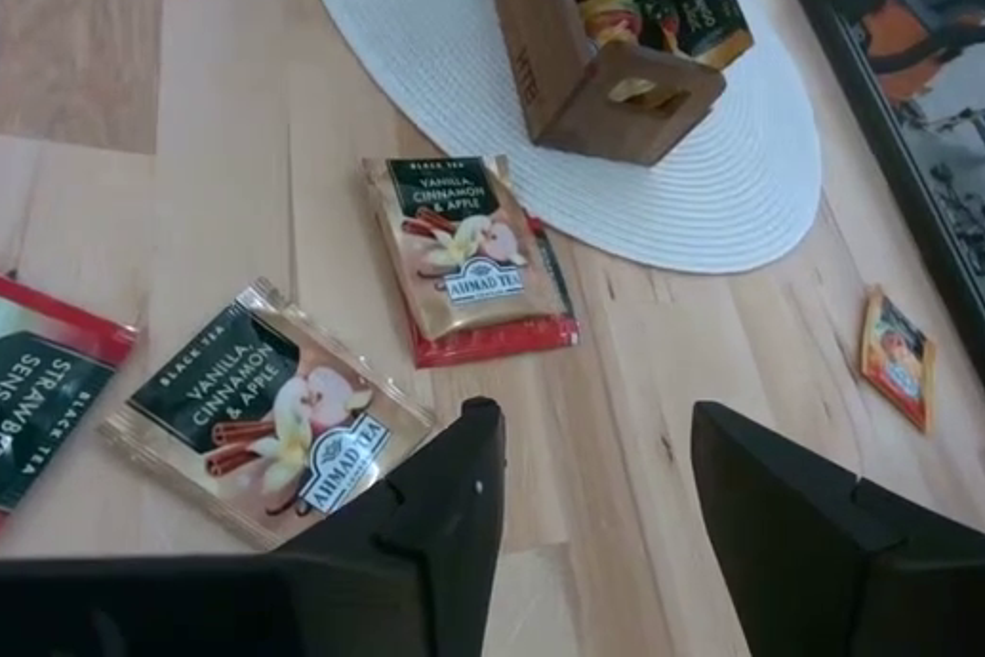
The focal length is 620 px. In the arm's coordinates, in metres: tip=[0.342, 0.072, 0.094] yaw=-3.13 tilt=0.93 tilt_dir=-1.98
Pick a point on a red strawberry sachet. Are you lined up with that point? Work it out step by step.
Red strawberry sachet: pixel (29, 355)
Where the gripper would land, going straight down: (402, 512)
Error right in the image ≈ -0.107 m
Error up in the image ≈ 0.032 m
Image right, in the arm's axes = (cos(yaw), sin(yaw)) = (cos(-3.13), sin(-3.13)) = (-1.000, -0.012)
Image up, in the arm's axes = (-sin(yaw), cos(yaw)) = (0.012, -1.000)
Move = error right × image right + error up × image up = -0.107 × (-1.000, -0.012) + 0.032 × (0.012, -1.000) = (0.107, -0.031) m
Goal = tip + move = (0.342, 0.072) + (0.107, -0.031) = (0.449, 0.041) m
Distance to move = √(0.107² + (-0.031)²) = 0.111 m
Lined up (within 0.02 m)? 0.111 ≥ 0.02, so no
